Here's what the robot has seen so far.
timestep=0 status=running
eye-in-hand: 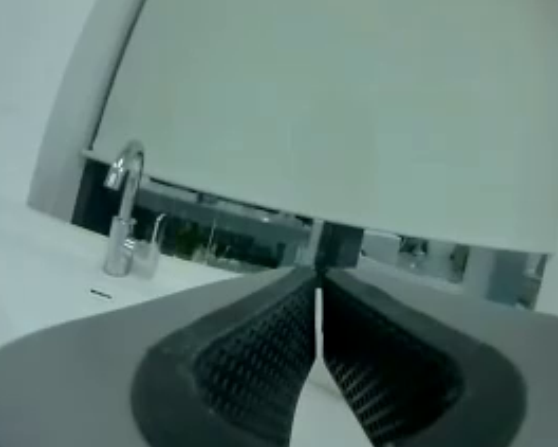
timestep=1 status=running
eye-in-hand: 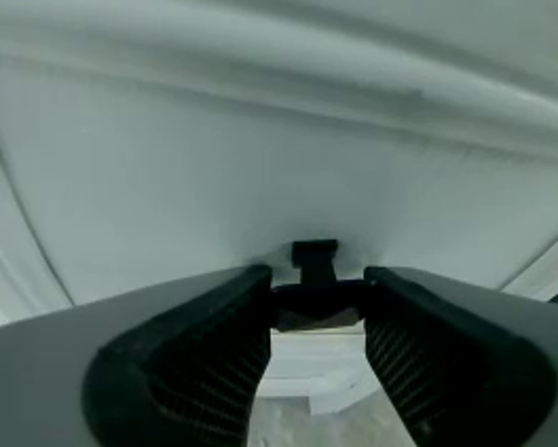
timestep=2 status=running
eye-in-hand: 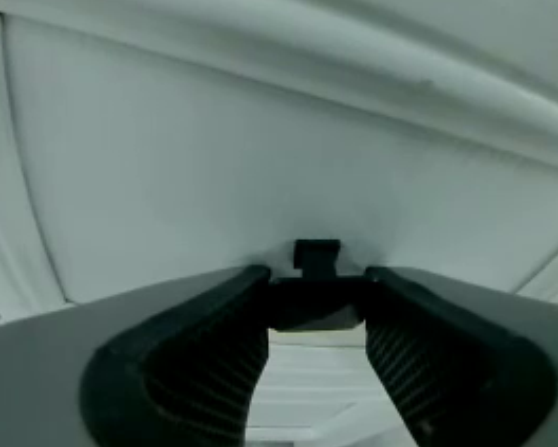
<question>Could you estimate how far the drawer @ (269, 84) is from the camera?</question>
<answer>0.064 m.</answer>
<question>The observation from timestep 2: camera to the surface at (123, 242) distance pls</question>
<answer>0.112 m.</answer>
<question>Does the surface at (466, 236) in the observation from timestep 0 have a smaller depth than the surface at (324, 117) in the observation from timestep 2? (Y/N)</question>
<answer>N.</answer>
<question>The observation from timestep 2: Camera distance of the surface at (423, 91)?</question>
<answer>0.061 m.</answer>
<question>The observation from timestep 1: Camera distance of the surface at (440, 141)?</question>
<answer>0.077 m.</answer>
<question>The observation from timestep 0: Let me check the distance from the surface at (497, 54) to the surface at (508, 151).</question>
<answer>0.337 m.</answer>
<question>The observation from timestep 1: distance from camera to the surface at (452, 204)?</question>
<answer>0.100 m.</answer>
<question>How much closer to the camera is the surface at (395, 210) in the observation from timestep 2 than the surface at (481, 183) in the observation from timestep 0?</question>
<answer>0.790 m.</answer>
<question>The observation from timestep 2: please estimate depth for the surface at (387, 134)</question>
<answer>0.076 m.</answer>
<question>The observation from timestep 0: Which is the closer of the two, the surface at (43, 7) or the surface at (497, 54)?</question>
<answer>The surface at (43, 7).</answer>
